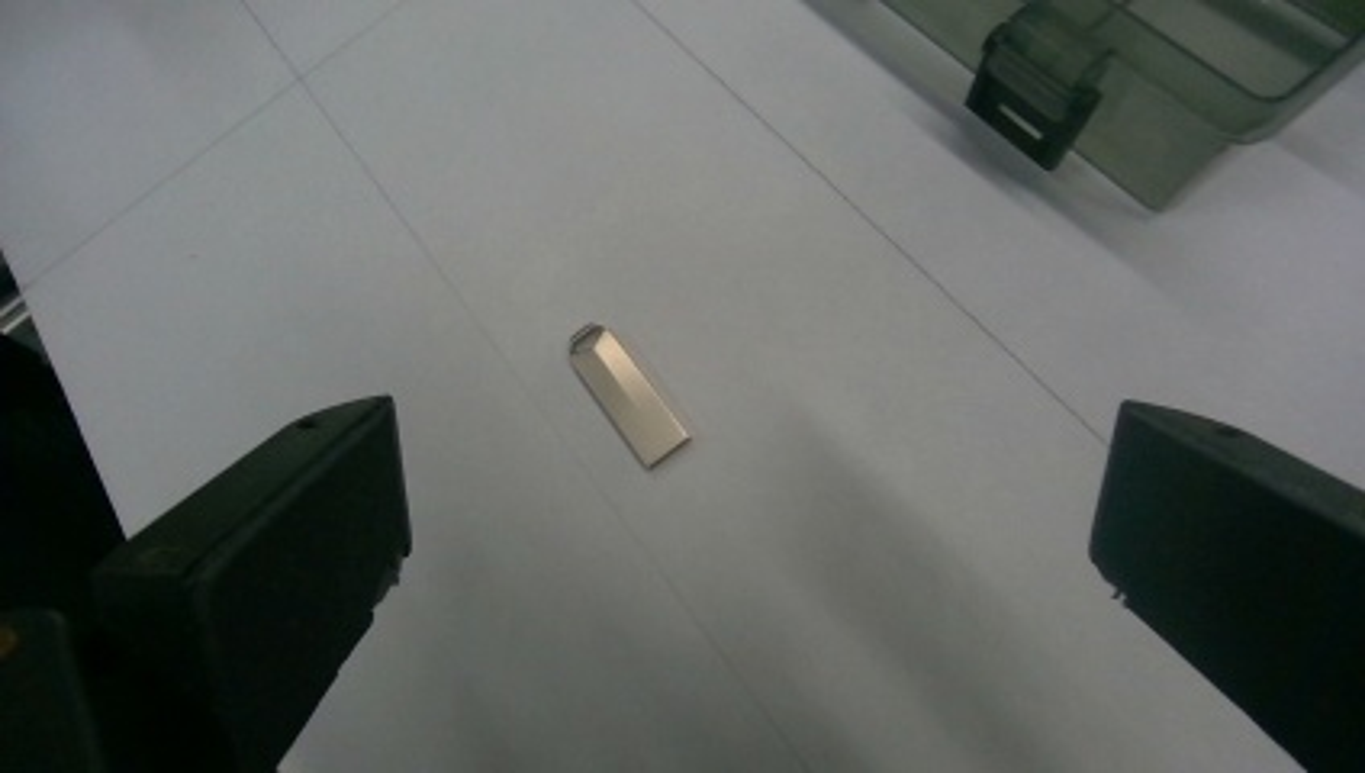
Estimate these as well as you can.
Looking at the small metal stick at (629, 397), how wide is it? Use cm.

Around 1.3 cm.

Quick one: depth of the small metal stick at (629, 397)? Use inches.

Around 6.7 in.

